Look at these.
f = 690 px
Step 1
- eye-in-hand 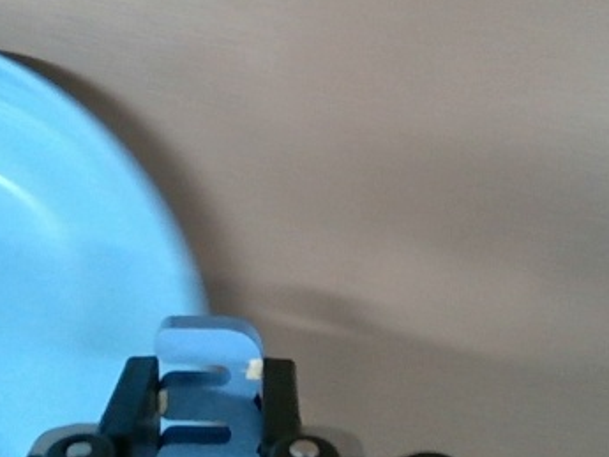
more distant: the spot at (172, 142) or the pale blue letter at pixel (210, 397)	spot at (172, 142)
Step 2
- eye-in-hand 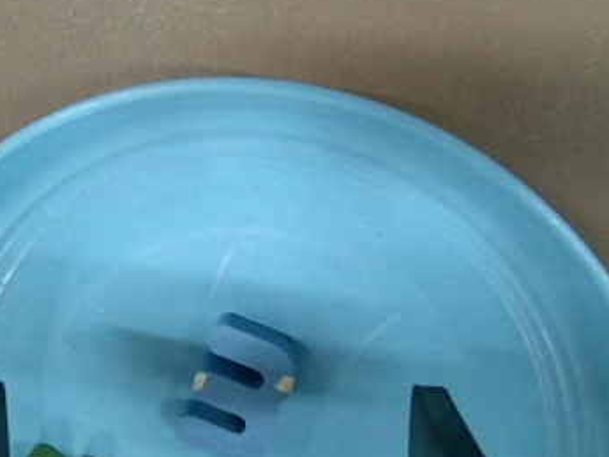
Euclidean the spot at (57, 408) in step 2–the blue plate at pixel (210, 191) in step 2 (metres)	0.08
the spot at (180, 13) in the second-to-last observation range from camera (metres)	0.20
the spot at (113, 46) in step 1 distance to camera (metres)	0.21
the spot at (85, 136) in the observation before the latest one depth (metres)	0.19
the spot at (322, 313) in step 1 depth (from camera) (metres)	0.22
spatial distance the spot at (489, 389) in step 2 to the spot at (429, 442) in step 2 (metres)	0.05
